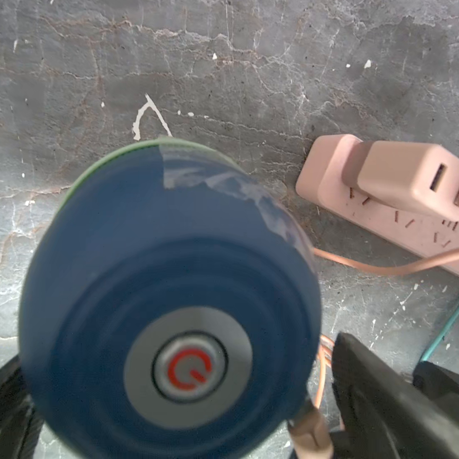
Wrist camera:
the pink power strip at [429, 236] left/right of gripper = right
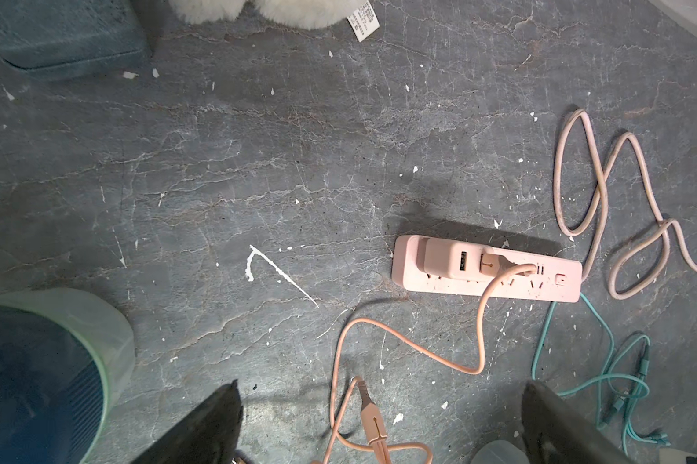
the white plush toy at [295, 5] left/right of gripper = left
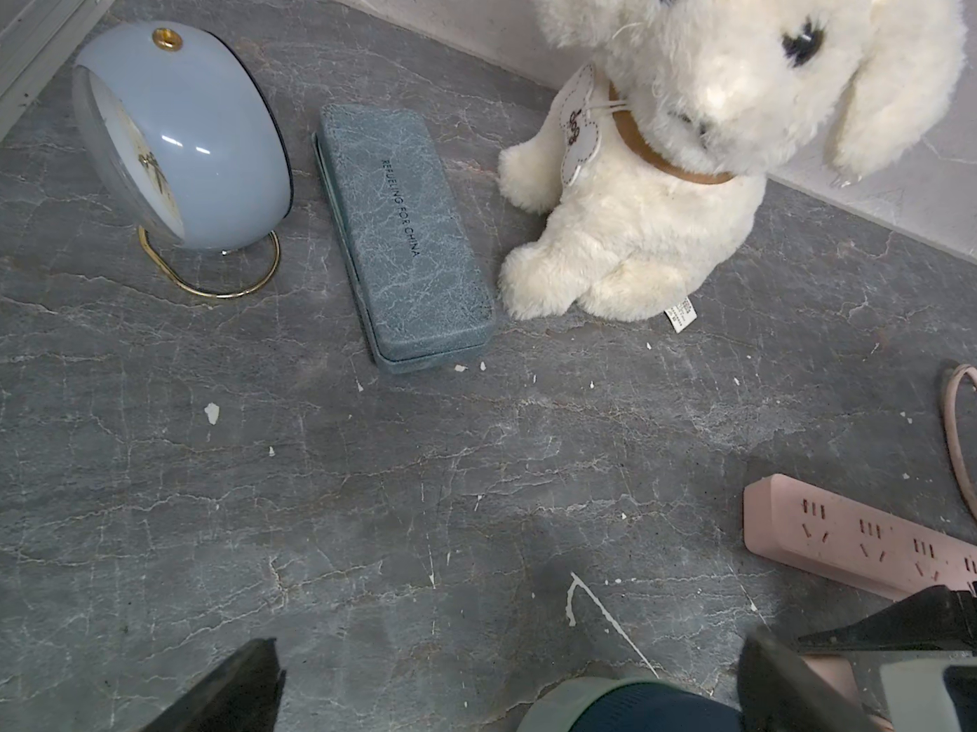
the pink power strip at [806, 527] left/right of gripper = right
